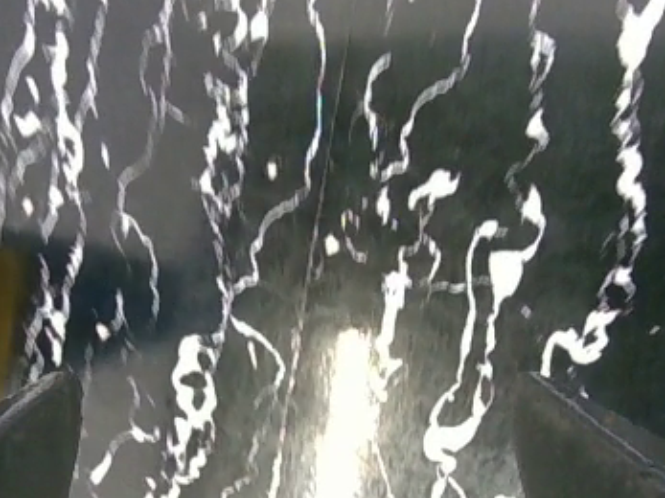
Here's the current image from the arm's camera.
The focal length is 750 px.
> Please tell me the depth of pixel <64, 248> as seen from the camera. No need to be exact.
41cm.
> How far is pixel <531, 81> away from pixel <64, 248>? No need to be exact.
26cm.
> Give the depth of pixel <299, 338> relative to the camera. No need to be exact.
35cm.
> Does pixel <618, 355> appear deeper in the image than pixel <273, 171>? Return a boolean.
False
